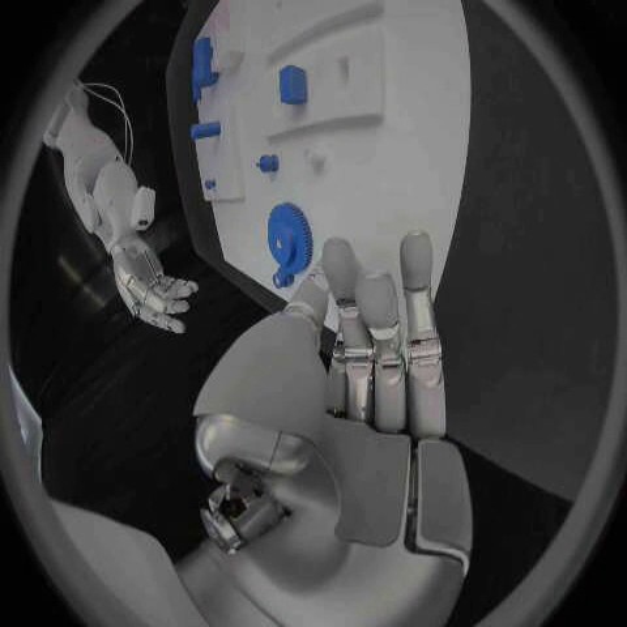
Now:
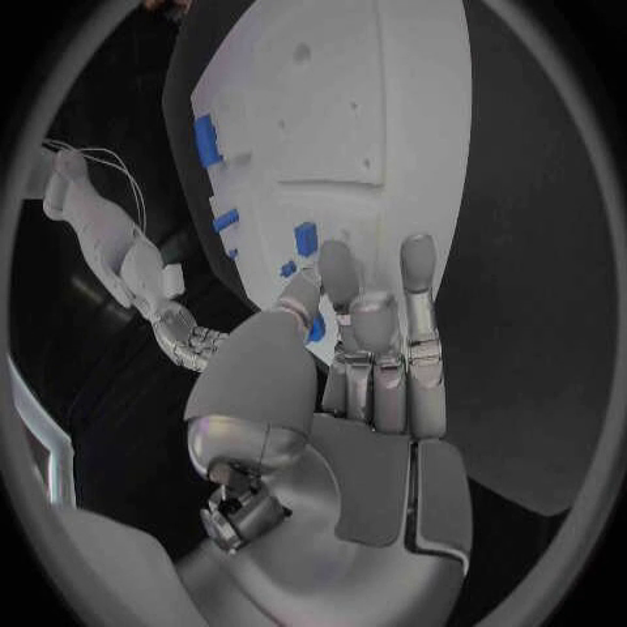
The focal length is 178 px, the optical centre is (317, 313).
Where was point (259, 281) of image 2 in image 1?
[236, 222]
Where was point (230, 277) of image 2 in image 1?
[210, 244]
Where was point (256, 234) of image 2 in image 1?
[236, 146]
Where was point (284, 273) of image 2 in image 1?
[261, 166]
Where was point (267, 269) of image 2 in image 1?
[244, 194]
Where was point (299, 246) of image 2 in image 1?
[282, 90]
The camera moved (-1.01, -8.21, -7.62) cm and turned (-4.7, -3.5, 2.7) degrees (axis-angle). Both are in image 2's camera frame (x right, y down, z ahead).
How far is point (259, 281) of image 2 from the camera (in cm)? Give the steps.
In image 1: (236, 222)
Lens distortion: too large to triangulate
Depth ≈ 32.7 cm
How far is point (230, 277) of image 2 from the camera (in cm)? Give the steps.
In image 1: (210, 244)
Lens distortion: too large to triangulate
Depth ≈ 49.4 cm
